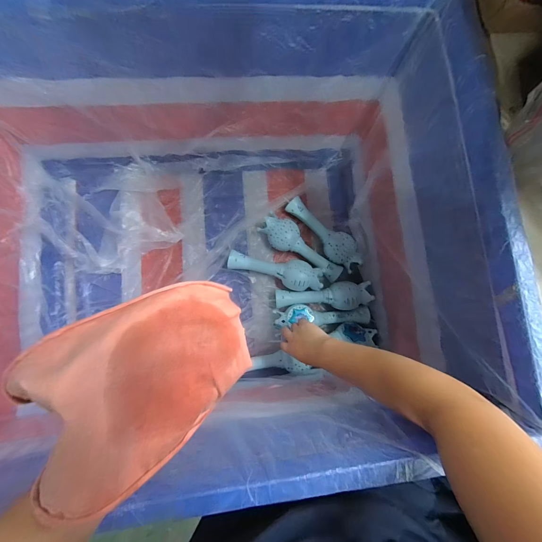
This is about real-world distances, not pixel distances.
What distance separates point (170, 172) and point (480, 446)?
2.499ft

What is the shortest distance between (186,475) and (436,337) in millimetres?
419

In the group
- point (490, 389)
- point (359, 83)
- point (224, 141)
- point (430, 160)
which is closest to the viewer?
point (490, 389)

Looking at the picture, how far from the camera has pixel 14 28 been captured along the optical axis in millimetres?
369

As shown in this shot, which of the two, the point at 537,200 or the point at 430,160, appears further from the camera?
the point at 430,160

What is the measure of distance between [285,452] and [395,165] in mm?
519

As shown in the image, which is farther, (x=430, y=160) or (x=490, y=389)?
(x=430, y=160)

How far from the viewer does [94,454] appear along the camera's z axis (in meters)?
0.179

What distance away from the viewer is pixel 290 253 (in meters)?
0.718

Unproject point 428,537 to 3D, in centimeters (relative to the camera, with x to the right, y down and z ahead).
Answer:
(21.9, 37.1, 38.2)

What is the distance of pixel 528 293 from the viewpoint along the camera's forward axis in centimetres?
32.0

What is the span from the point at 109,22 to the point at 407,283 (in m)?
0.624

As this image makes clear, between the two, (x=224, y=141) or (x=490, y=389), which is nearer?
(x=490, y=389)

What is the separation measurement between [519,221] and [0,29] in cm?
71.2

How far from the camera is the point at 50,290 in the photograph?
24.99 inches

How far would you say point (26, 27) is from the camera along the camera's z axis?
14.50 inches

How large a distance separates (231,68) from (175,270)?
443mm

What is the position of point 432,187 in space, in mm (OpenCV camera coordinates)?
(261, -135, 443)

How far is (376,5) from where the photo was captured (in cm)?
38.8

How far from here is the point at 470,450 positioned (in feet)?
0.791

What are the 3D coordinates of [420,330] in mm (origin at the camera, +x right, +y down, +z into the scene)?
(275, 109, 504)

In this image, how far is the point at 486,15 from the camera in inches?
14.79

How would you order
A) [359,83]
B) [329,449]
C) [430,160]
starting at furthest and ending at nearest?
[359,83] → [430,160] → [329,449]
